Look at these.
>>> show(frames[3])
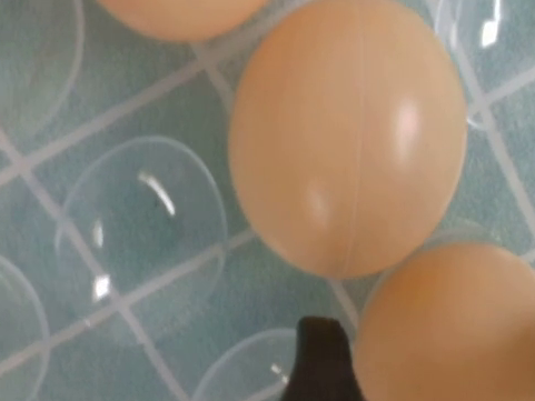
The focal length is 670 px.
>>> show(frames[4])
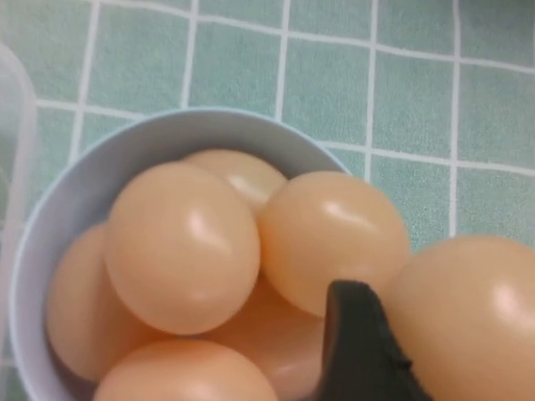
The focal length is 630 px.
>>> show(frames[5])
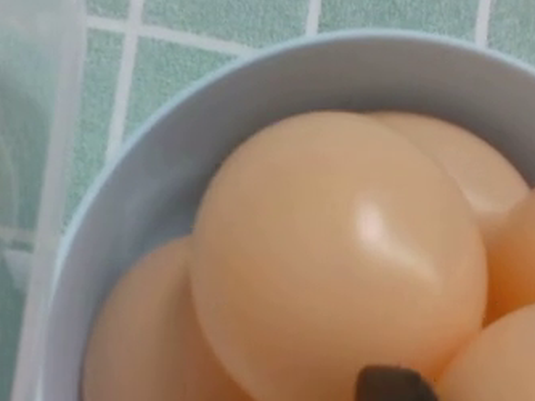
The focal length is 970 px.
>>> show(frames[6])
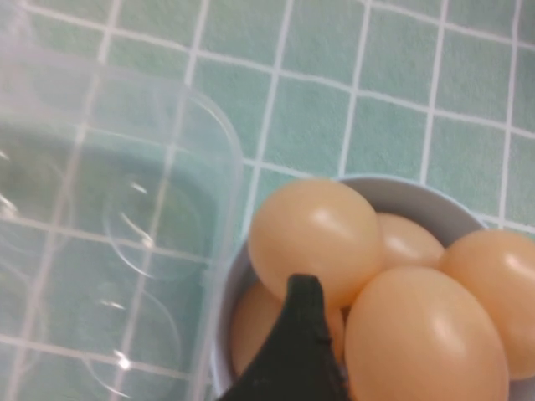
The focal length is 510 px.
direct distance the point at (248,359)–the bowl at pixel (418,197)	0.09m.
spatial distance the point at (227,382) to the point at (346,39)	0.17m.
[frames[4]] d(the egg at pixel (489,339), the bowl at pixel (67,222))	0.14m.
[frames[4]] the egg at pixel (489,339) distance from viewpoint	0.11m.
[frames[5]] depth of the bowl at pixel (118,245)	0.18m.
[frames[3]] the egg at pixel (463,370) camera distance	0.13m.
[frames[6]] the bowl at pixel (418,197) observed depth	0.20m.
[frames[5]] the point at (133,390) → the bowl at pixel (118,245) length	0.03m.
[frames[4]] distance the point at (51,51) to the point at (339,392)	0.21m.
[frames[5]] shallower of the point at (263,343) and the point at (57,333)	The point at (263,343).
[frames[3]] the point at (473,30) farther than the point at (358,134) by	0.04m.
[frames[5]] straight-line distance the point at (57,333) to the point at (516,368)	0.08m.
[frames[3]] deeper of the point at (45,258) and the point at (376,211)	The point at (45,258).
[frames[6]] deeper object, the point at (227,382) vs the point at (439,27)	The point at (439,27).
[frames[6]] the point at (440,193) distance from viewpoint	0.19m.
